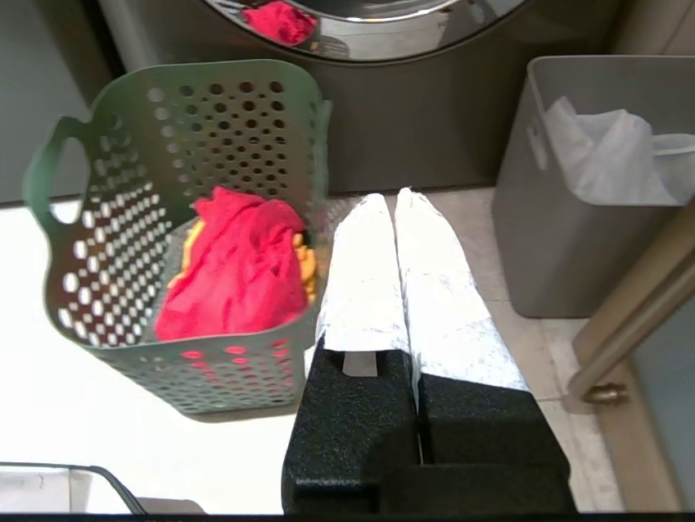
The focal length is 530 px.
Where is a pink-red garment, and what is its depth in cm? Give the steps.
Pixel: (278, 21)
Endpoints: (254, 8), (308, 37)
Size in the image = √((308 - 254)² + (37 - 8)²) = 61 px
True size ≈ 7.4 cm
Distance = focal length × true size / size in the image = 530 × 7.4 / 61 = 64.3 cm
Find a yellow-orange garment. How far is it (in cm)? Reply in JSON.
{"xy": [308, 263], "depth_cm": 73.6}
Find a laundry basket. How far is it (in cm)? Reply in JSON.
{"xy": [199, 128], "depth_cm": 74.8}
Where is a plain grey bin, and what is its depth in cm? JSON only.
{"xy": [573, 242], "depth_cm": 63.1}
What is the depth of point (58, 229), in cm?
52.4
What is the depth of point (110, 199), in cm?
64.3
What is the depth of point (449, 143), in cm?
84.3
